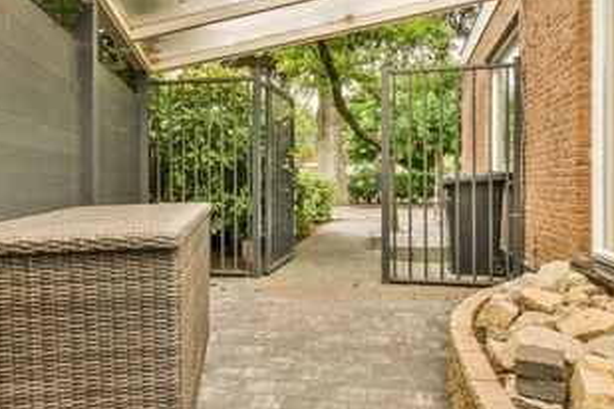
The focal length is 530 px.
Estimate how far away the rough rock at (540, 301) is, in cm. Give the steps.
Endpoints: (518, 295), (562, 303)
True span ≈ 21.2 cm
Span in the image = √((562 - 518)² + (303 - 295)²) = 45 px
Depth = focal length × true span / span in the image = 530 × 21.2 / 45 = 249.7 cm
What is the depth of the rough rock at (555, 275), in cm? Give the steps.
Endpoints: (536, 272), (571, 272)
True span ≈ 19.9 cm
Span in the image = 571 - 536 = 35 px
Depth = focal length × true span / span in the image = 530 × 19.9 / 35 = 301.3 cm
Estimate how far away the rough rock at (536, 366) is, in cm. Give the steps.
Endpoints: (513, 360), (566, 366)
True span ≈ 17.7 cm
Span in the image = √((566 - 513)² + (366 - 360)²) = 53 px
Depth = focal length × true span / span in the image = 530 × 17.7 / 53 = 177.0 cm
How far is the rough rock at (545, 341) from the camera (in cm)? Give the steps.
Endpoints: (500, 360), (587, 350)
True span ≈ 32.2 cm
Span in the image = √((587 - 500)² + (360 - 350)²) = 88 px
Depth = focal length × true span / span in the image = 530 × 32.2 / 88 = 193.9 cm
